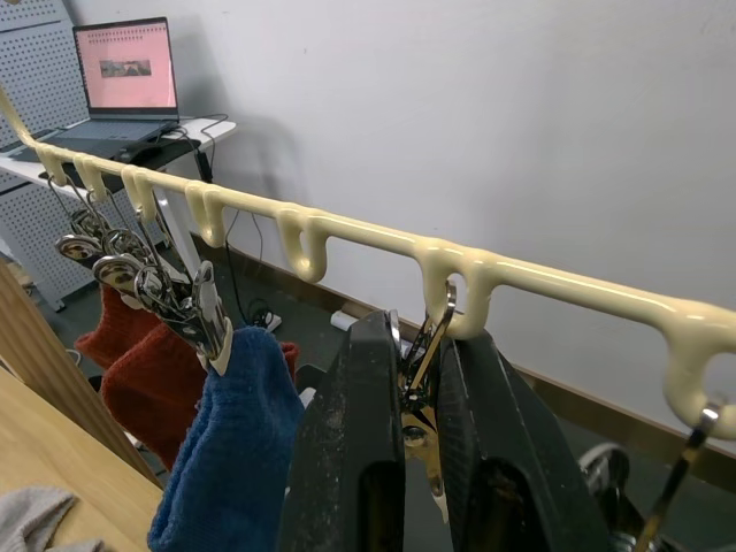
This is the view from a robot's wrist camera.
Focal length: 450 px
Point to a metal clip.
(428, 344)

